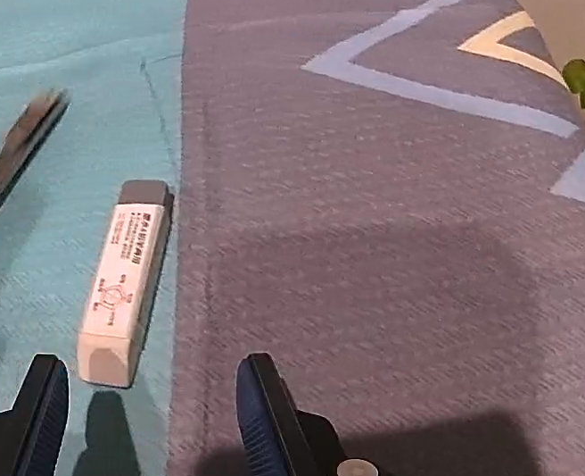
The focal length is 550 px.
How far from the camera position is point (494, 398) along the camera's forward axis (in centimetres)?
13.8

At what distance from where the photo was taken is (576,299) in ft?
0.499

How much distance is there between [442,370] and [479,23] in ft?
0.508

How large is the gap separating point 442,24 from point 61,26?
179mm

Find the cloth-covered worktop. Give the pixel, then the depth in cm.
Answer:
[70, 11], 24.4 cm

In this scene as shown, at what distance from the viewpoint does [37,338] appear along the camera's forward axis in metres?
0.150

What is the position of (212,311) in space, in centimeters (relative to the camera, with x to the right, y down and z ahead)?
(-2.2, 2.1, 15.4)

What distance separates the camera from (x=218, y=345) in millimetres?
148

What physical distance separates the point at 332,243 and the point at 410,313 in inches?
1.25

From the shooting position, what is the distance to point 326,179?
179 millimetres

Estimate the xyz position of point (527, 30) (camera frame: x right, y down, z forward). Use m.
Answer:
(0.111, -0.089, 0.220)

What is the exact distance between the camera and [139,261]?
0.152m

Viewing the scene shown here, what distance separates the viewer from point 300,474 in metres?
0.083

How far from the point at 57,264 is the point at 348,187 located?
97 mm

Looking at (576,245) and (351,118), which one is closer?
(576,245)

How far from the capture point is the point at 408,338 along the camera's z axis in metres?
0.148

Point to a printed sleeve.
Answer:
(128, 279)

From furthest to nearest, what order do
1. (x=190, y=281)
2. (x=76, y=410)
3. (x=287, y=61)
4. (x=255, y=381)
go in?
(x=287, y=61)
(x=190, y=281)
(x=76, y=410)
(x=255, y=381)

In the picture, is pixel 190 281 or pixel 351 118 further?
pixel 351 118
